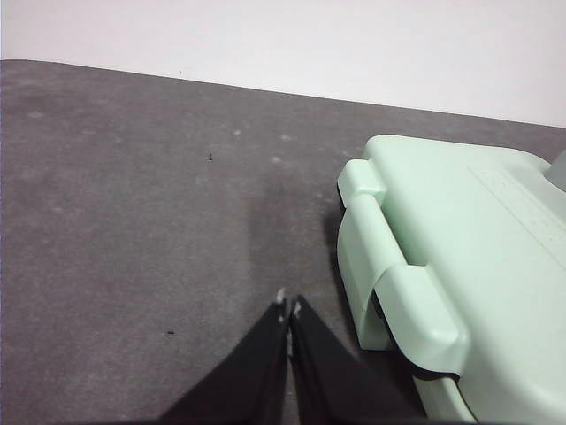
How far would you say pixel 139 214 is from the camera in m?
0.34

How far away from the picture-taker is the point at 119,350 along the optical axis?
23.1 cm

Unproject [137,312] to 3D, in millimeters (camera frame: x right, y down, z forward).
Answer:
(-96, 63, 255)

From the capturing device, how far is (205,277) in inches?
11.43

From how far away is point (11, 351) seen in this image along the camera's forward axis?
220 millimetres

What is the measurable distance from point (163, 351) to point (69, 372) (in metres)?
0.05

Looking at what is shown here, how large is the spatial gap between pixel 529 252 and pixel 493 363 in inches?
3.39

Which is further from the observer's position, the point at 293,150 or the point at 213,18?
the point at 213,18

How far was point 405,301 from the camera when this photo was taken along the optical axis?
0.20 m

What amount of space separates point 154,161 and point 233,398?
381 mm

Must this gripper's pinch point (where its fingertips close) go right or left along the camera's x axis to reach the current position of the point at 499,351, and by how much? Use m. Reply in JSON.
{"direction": "right", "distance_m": 0.084}

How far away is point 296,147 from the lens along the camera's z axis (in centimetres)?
50.7

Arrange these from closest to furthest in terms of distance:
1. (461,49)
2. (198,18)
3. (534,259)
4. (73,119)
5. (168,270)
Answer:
(534,259), (168,270), (73,119), (198,18), (461,49)

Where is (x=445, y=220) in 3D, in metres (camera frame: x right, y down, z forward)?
(0.093, 0.005, 0.240)

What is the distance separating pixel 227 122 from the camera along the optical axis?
540 millimetres

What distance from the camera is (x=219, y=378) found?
0.255ft

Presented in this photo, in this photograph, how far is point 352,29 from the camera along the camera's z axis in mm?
649

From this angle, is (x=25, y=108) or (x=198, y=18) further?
(x=198, y=18)

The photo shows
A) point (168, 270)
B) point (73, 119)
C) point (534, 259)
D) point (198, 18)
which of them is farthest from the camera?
point (198, 18)

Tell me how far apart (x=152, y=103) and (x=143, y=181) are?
0.22 m

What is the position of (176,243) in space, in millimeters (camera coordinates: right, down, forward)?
(-89, 24, 316)

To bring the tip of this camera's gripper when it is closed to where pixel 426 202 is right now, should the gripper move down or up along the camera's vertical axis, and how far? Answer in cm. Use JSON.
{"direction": "up", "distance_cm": 3.6}

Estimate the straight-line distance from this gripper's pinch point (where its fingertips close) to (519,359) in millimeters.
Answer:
102

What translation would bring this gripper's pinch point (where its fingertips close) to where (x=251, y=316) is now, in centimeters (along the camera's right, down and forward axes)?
(-2.6, 3.9, 14.4)

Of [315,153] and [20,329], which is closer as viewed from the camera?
[20,329]

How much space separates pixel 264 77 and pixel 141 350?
1.786 feet

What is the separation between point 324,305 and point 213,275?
0.271ft
